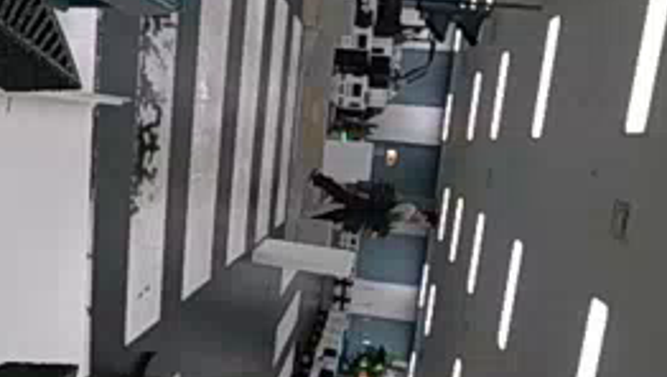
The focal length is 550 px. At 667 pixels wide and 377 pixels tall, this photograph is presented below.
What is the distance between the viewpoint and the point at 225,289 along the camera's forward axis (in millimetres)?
4138

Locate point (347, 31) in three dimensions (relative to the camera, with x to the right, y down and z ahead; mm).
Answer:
(146, -1905, 6950)

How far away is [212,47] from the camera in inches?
128.33

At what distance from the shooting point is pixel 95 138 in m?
2.02

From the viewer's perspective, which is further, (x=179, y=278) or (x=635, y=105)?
(x=635, y=105)

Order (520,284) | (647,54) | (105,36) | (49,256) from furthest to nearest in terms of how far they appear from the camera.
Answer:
(520,284), (647,54), (105,36), (49,256)

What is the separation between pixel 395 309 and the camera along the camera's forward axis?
14.67 metres

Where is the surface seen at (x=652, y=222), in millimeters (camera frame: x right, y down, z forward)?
(1893, 215, 3501)

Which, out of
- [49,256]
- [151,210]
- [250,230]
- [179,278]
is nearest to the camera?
[49,256]

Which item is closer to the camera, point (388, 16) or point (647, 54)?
point (647, 54)

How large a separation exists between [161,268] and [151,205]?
15.58 inches

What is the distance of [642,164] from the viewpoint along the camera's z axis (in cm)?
375.1

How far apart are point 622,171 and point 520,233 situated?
96.75 inches

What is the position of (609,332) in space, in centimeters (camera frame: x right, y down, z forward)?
(181.6, 96.2, 380.1)

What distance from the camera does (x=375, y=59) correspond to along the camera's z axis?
31.943 ft

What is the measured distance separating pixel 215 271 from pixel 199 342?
507mm

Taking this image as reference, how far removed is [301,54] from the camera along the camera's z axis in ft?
21.07

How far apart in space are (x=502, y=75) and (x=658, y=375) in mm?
6035

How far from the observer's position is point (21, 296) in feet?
1.60

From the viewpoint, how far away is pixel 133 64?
2.28 metres

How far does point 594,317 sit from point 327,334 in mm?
8225

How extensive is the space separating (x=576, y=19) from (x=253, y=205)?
355.8 centimetres

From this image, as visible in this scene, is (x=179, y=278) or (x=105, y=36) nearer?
(x=105, y=36)
